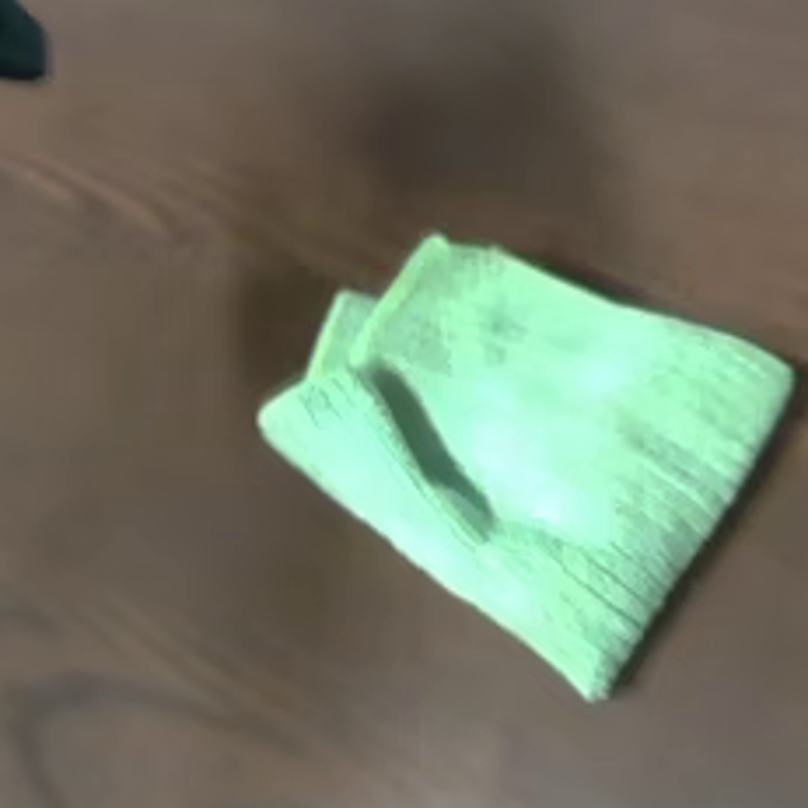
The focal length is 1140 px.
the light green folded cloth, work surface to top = 2.7 in
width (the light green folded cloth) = 6.4 in
